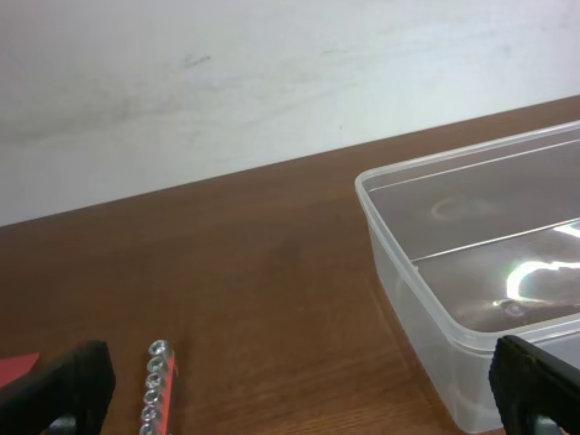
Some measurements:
What is the forward (approach-axis) distance from the jaw tips to the container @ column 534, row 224? -> about 10.4 inches
Is the container on the left or right of the gripper as seen in the photo? -> right
